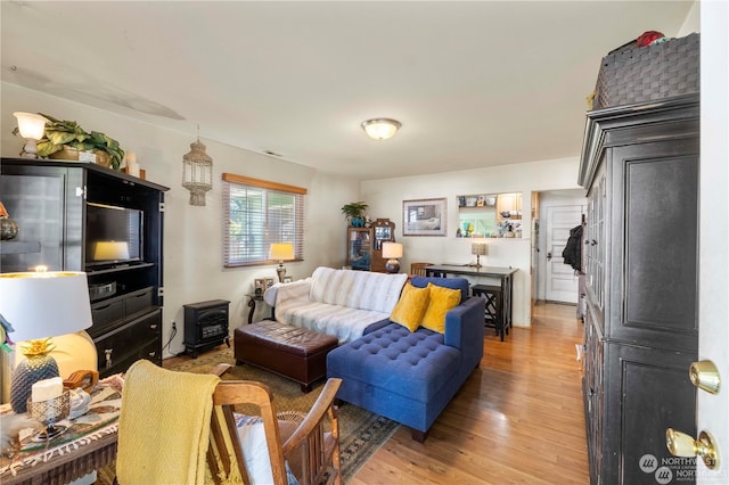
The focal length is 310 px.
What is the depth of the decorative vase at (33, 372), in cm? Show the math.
Edge pixels: (29, 341), (26, 412)
Real size ~ 26.1 cm
Size in the image = sqrt((29 - 26)**2 + (412 - 341)**2) = 71 px
Depth = focal length * real size / size in the image = 310 * 26.1 / 71 = 114.0 cm
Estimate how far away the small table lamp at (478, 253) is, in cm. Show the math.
Edge pixels: (479, 242), (479, 267)
Real size ~ 38.9 cm
Size in the image = 267 - 242 = 25 px
Depth = focal length * real size / size in the image = 310 * 38.9 / 25 = 482.4 cm
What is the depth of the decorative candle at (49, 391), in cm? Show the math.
Edge pixels: (31, 393), (63, 385)
Real size ~ 11.4 cm
Size in the image = sqrt((63 - 31)**2 + (393 - 385)**2) = 33 px
Depth = focal length * real size / size in the image = 310 * 11.4 / 33 = 107.1 cm
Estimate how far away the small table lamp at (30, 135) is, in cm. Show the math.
Edge pixels: (30, 112), (30, 158)
Real size ~ 29.0 cm
Size in the image = 158 - 112 = 46 px
Depth = focal length * real size / size in the image = 310 * 29.0 / 46 = 195.4 cm
